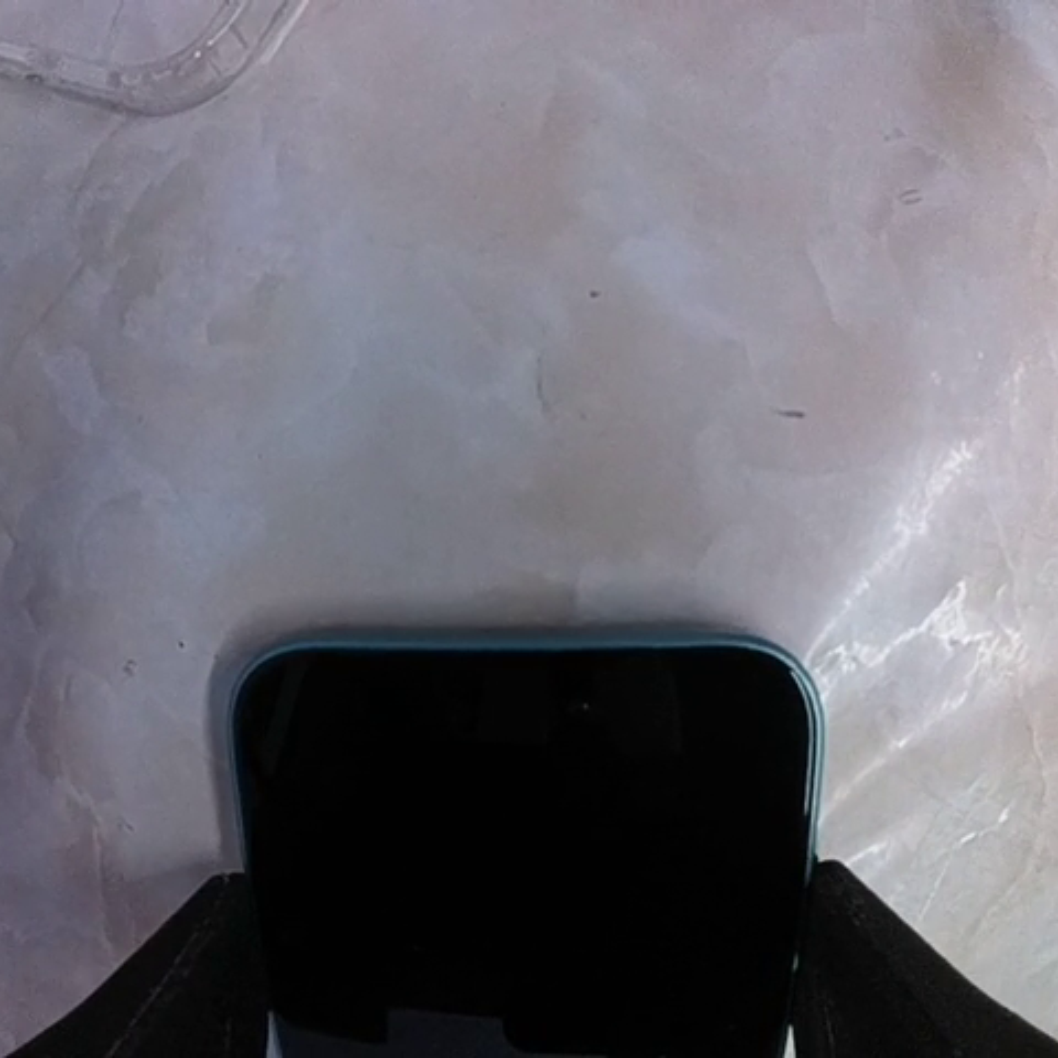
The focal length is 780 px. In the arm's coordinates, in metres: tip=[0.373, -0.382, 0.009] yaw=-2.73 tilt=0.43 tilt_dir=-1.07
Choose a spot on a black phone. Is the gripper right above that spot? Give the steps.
Black phone: at (538, 836)
Going straight down, the gripper lands at: (523, 916)
Error right in the picture ≈ 0.002 m
Error up in the picture ≈ 0.013 m
Picture right, in the arm's axes = (cos(yaw), sin(yaw)) = (cos(-2.73), sin(-2.73)) = (-0.916, -0.400)
Picture up, in the arm's axes = (-sin(yaw), cos(yaw)) = (0.400, -0.916)
Move = error right × picture right + error up × picture up = 0.002 × (-0.916, -0.400) + 0.013 × (0.400, -0.916) = (0.003, -0.013) m
Target = tip + move = (0.373, -0.382) + (0.003, -0.013) = (0.376, -0.395) m
Distance to move = √(0.003² + (-0.013)²) = 0.013 m
Lined up (within 0.02 m)? 0.013 < 0.02, so yes
